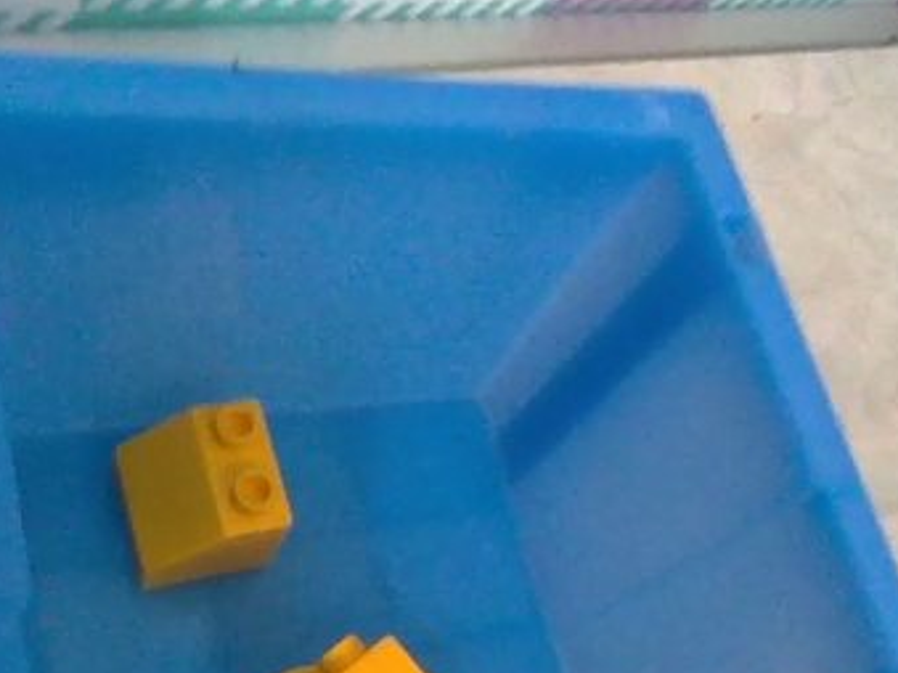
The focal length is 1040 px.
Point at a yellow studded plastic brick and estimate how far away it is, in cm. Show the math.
Pixel: (202, 475)
Edge pixels: (187, 412), (222, 572)
Apparent size = √((222 - 187)² + (572 - 412)²) = 164 px
Physical size ≈ 3.8 cm
Distance from the camera = focal length · physical size / apparent size = 1040 · 3.8 / 164 = 24.1 cm
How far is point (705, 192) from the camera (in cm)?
20.7
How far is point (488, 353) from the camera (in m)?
0.276
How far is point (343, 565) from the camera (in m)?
0.263
